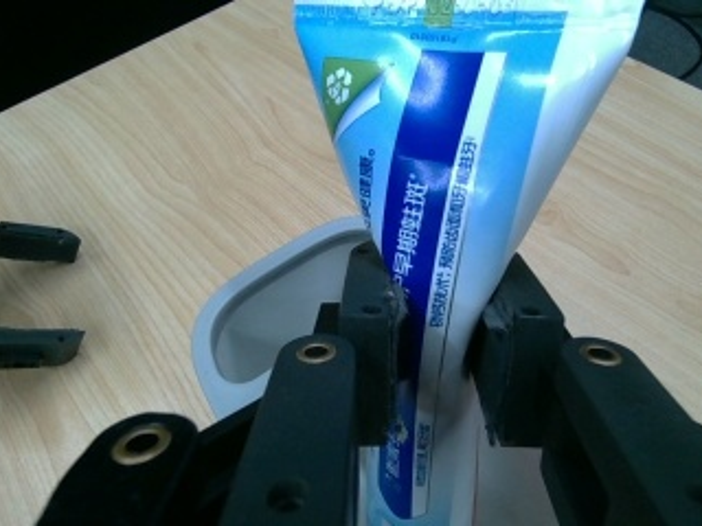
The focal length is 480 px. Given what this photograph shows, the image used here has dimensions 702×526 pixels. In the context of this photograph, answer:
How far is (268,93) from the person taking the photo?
0.382 meters

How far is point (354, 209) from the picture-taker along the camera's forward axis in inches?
12.14

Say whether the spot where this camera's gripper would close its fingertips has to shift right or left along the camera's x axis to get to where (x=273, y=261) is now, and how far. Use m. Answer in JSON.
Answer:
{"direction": "left", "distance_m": 0.043}

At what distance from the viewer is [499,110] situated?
0.219 feet

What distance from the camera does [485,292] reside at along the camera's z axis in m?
0.080

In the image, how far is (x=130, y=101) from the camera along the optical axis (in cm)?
39.9

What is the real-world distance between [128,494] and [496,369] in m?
0.054

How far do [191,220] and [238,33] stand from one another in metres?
0.211

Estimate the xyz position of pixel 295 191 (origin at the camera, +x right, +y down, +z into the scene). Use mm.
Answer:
(-36, -48, 323)

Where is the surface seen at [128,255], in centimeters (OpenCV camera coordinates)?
(-13.9, -0.5, 31.3)

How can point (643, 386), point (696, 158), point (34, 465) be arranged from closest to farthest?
point (643, 386)
point (34, 465)
point (696, 158)

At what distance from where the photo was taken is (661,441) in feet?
0.172

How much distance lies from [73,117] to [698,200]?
45.8 cm

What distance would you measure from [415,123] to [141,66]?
0.427 meters

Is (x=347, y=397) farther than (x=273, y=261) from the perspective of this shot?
No

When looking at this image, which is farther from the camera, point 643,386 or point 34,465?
point 34,465

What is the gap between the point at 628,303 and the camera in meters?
0.249

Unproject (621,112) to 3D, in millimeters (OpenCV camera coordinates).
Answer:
(196, -109, 327)

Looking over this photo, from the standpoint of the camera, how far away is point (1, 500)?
0.240 metres

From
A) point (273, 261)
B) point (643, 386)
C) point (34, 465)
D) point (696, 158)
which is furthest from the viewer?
point (696, 158)

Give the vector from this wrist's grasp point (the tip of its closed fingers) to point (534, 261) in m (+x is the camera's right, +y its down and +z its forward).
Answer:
(0.089, -0.007, 0.160)

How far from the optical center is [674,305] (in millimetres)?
244

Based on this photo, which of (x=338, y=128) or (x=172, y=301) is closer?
(x=338, y=128)

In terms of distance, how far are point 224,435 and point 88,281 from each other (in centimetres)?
27.7

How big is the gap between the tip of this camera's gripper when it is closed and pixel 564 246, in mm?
196

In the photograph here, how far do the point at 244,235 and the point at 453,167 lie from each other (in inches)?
9.87

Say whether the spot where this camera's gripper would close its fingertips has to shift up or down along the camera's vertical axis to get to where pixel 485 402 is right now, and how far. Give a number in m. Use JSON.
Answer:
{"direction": "down", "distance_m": 0.018}
